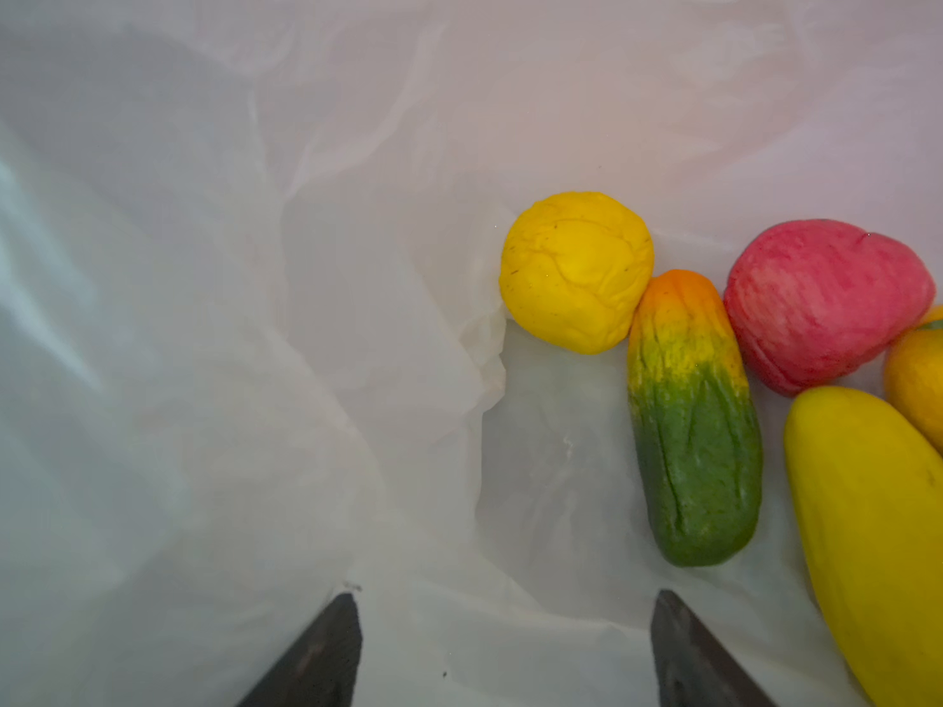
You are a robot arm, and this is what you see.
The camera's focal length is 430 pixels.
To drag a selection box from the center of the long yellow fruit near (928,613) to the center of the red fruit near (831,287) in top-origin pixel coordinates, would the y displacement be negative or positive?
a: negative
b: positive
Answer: a: negative
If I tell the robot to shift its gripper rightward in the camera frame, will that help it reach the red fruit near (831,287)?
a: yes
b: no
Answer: a: yes
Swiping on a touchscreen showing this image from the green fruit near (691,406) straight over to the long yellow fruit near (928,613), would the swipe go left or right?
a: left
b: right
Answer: b: right
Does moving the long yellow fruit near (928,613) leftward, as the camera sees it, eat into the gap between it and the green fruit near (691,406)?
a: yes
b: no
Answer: a: yes
